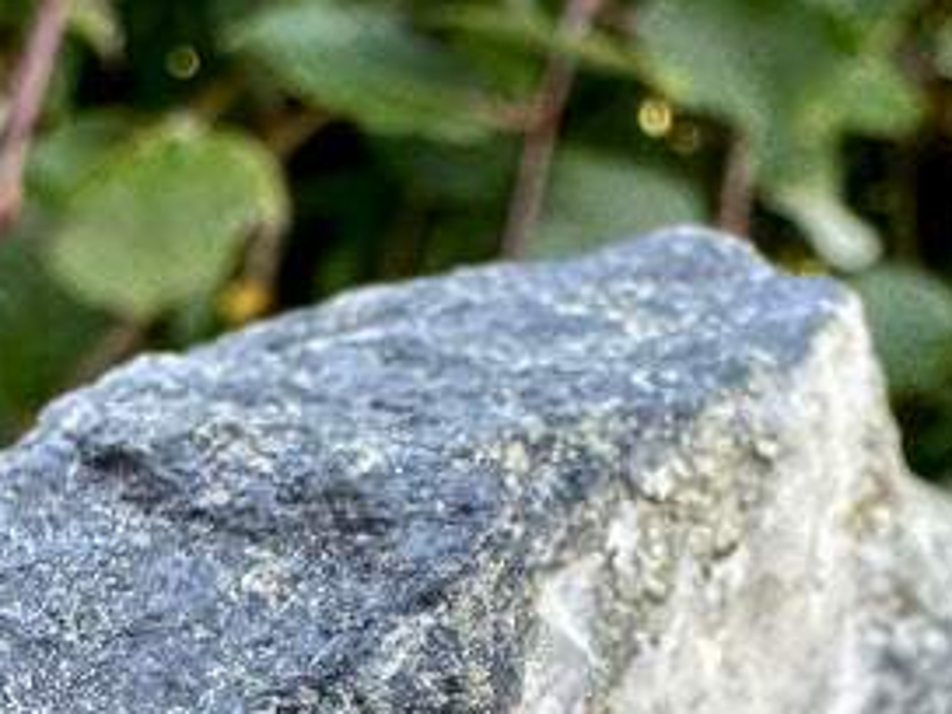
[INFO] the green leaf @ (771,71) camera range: 619mm
